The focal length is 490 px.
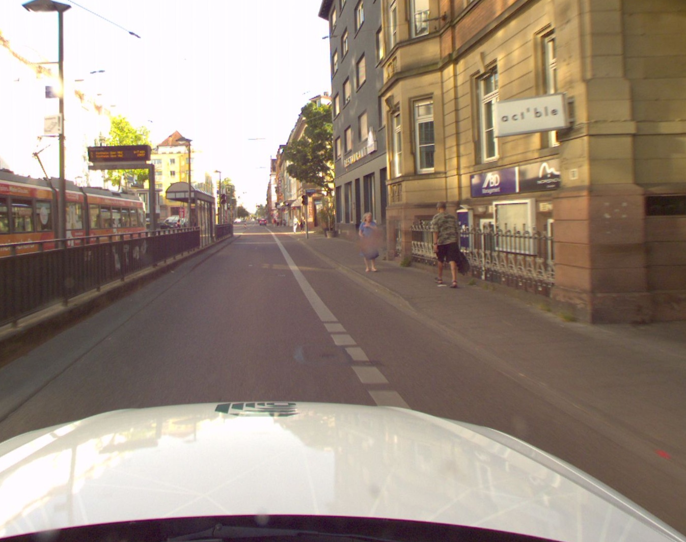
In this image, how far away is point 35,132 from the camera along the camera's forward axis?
134ft

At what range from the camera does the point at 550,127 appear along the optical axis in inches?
297

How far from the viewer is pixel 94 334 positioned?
6367mm

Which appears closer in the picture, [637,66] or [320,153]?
[637,66]

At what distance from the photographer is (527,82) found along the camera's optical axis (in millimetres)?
10249

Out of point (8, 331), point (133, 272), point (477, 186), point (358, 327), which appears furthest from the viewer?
point (477, 186)

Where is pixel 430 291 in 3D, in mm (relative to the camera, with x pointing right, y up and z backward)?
(1566, -351, -10027)

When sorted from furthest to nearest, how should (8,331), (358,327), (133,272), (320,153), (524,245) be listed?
(320,153) → (524,245) → (133,272) → (358,327) → (8,331)

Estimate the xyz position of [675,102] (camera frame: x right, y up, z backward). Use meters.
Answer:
(4.50, 2.36, -7.64)

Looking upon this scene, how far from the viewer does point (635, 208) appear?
7.52 metres

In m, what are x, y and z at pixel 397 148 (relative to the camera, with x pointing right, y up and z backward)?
(1.67, 3.96, -16.36)

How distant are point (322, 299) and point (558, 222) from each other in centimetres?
412

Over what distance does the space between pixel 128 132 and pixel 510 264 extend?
58.2 m

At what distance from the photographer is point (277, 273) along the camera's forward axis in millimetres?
13903

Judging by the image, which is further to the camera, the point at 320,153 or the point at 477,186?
the point at 320,153

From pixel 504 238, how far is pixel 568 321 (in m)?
4.05

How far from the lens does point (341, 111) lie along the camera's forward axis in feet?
96.4

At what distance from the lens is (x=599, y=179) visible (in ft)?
24.5

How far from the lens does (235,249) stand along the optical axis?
24262mm

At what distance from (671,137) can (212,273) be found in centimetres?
1048

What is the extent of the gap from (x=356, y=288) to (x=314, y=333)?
4522 mm

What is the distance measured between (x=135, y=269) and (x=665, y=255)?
29.4 feet
